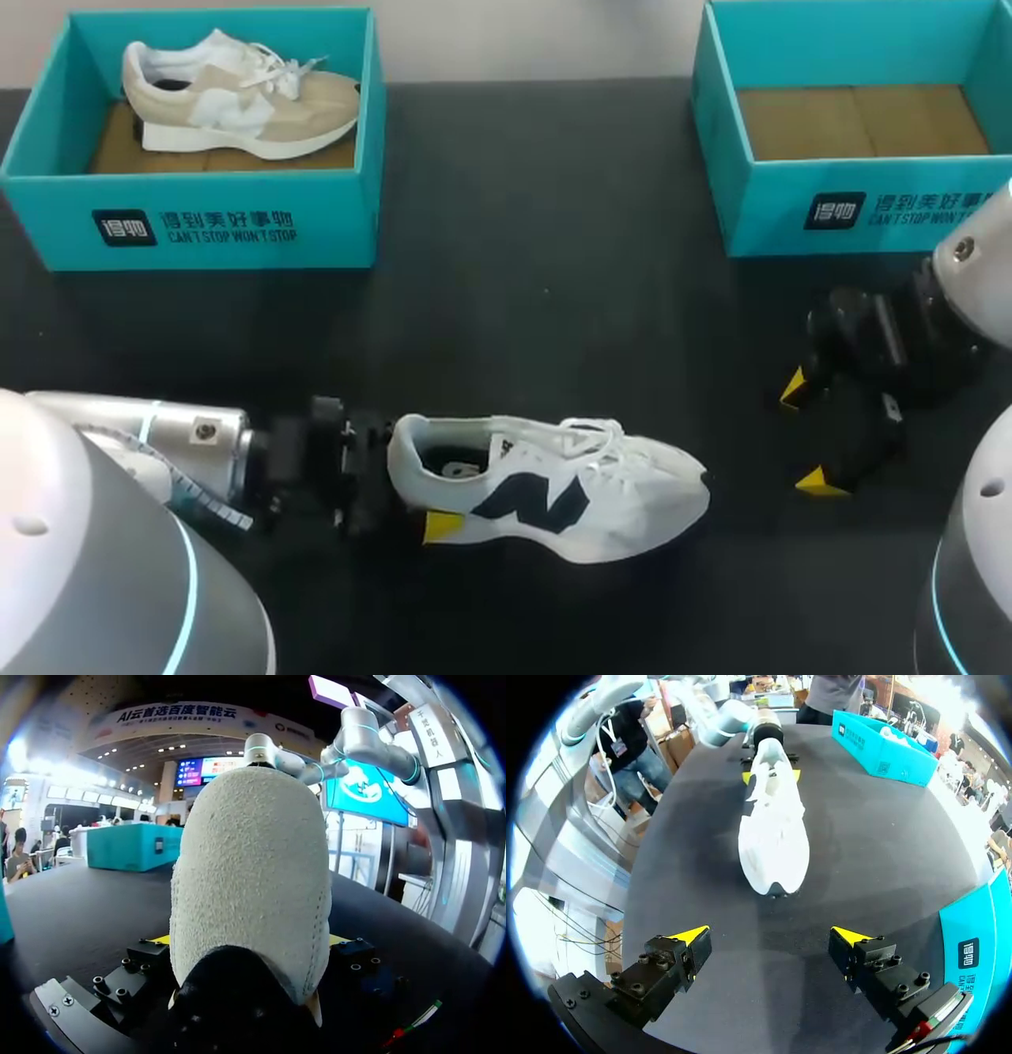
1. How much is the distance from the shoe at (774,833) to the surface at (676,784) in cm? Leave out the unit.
44.4
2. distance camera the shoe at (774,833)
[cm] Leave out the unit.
21.1
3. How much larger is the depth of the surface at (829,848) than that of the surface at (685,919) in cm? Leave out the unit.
3.7
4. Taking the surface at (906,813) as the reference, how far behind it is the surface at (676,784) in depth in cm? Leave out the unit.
12.1
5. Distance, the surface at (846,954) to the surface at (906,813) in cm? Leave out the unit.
42.8
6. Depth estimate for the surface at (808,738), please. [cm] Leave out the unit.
51.7
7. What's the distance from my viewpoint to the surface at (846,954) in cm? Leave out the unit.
8.2
